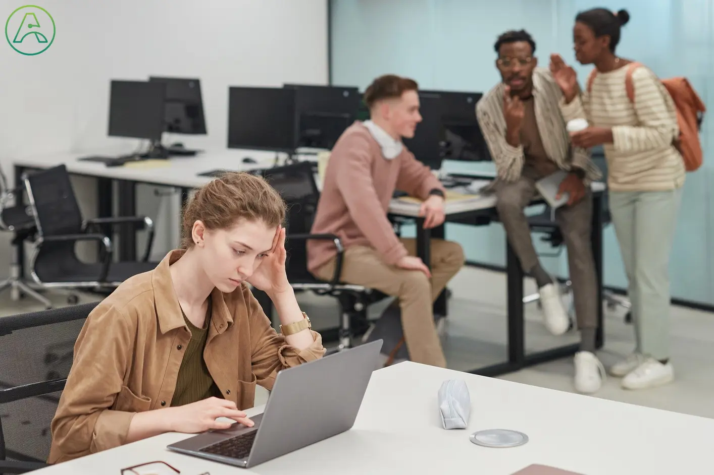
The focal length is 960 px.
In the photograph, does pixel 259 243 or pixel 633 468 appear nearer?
pixel 633 468

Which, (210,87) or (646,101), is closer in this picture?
(646,101)

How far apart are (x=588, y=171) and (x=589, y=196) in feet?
0.48

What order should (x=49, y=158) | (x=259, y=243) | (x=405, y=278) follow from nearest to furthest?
1. (x=259, y=243)
2. (x=405, y=278)
3. (x=49, y=158)

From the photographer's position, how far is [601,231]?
4672mm

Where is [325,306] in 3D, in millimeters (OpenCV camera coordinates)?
(-187, 411, 5703)

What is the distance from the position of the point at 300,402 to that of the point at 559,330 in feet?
9.03

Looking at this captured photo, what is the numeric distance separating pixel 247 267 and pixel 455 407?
488 millimetres

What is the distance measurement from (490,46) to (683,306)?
2.24 meters

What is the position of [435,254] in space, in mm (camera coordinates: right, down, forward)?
(359, 78, 4434)

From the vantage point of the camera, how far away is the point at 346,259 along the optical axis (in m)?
4.06

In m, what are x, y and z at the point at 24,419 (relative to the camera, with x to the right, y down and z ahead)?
(-0.72, 0.39, 2.08)

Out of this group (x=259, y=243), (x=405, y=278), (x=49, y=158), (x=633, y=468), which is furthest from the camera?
(x=49, y=158)

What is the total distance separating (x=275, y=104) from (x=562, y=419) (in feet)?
13.5

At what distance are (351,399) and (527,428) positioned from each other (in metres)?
0.34

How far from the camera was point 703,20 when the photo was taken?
534 cm

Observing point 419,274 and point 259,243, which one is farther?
point 419,274

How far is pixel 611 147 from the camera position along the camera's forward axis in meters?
4.19

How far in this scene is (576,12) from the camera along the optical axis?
6016 mm

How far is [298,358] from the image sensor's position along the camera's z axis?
2.11m

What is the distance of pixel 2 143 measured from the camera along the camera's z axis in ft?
20.1

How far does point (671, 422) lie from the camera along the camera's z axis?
1.82m

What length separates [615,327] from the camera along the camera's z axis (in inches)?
207
